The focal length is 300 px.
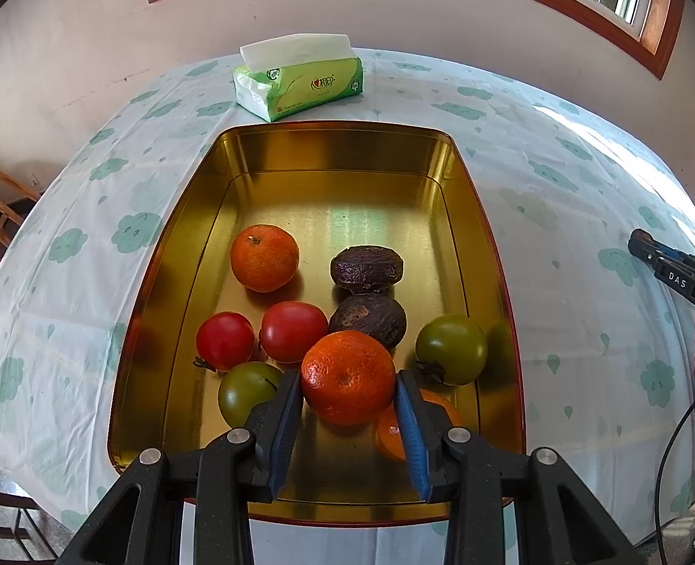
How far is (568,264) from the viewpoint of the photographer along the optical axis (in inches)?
7.96

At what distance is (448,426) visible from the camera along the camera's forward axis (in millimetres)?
79

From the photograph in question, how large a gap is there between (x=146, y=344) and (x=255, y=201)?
13.8 cm

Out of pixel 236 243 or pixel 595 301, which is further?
pixel 595 301

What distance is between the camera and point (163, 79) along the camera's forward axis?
0.442 metres

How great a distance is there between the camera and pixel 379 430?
0.412 feet

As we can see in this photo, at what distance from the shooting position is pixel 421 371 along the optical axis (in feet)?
0.469

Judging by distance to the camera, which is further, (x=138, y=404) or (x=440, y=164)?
(x=440, y=164)

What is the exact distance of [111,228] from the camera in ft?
0.706

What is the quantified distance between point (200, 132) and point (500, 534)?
0.395 m

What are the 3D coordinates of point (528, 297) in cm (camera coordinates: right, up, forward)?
(12.7, -0.9, 18.5)

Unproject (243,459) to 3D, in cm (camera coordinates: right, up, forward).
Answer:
(-2.8, -4.7, 6.7)

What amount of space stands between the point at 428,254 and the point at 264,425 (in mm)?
158

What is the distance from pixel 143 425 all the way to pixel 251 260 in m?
0.106

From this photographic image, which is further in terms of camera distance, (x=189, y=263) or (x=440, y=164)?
(x=440, y=164)

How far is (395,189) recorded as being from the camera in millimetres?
232

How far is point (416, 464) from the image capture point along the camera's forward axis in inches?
2.79
